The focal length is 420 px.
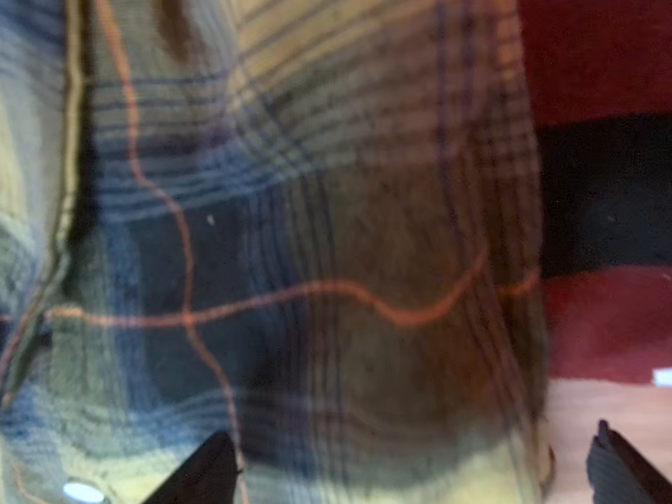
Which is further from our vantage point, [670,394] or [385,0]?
[670,394]

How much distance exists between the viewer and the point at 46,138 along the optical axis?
0.10m

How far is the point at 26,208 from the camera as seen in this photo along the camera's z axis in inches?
4.45

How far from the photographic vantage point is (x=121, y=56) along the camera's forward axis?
3.49 inches

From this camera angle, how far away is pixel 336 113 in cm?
7.5

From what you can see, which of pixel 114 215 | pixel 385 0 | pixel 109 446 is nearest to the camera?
pixel 385 0

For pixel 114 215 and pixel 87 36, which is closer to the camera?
pixel 87 36

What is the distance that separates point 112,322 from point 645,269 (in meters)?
0.13

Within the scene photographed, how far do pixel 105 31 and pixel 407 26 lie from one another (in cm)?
5.8

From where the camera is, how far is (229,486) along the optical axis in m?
0.10

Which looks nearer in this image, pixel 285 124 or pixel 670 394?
pixel 285 124

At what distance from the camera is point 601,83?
0.08 m

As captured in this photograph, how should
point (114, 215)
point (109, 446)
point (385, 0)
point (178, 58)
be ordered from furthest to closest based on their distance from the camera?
1. point (109, 446)
2. point (114, 215)
3. point (178, 58)
4. point (385, 0)

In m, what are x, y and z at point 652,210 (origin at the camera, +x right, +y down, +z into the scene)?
(0.071, -0.008, 0.083)

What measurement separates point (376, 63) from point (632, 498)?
8.7 centimetres

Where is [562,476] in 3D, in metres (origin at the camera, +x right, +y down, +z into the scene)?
(0.081, 0.075, 0.144)

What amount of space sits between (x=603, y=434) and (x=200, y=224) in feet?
0.32

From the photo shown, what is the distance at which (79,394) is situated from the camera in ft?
0.44

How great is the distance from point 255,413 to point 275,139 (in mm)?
60

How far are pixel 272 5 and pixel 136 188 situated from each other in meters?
0.05

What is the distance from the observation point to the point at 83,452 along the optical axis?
0.473 feet

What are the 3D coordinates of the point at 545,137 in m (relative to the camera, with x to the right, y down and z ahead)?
(0.048, -0.025, 0.089)

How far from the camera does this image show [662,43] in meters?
0.07
